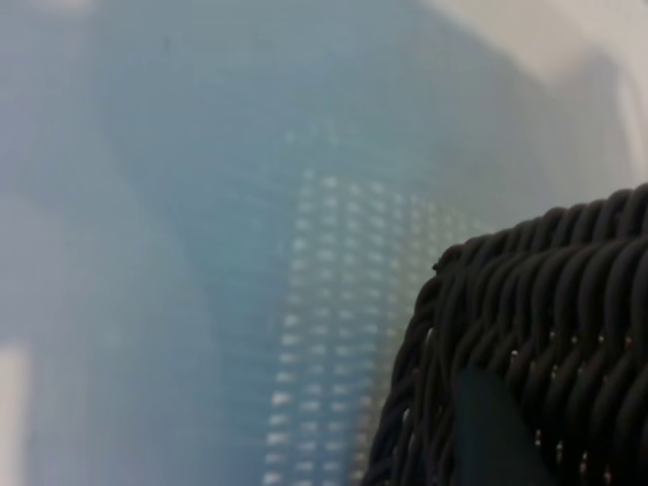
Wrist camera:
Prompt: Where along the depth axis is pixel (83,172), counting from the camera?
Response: Roughly 129 millimetres.

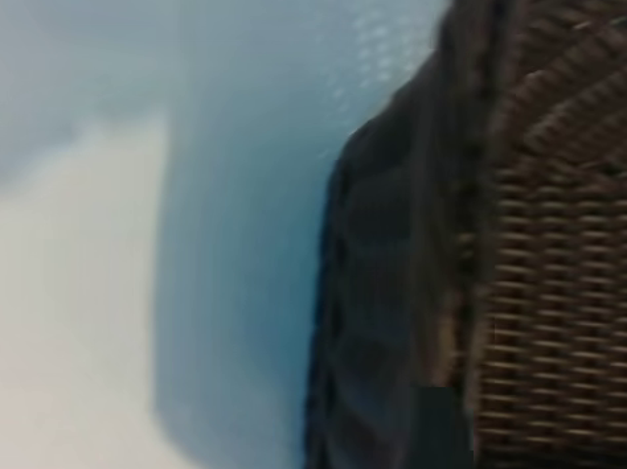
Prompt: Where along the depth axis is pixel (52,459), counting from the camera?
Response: Roughly 182 millimetres.

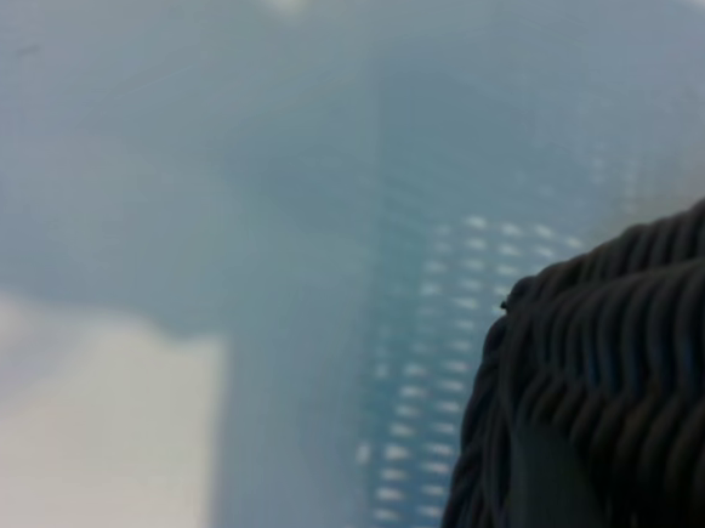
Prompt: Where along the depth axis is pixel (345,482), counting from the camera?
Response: Roughly 160 millimetres.

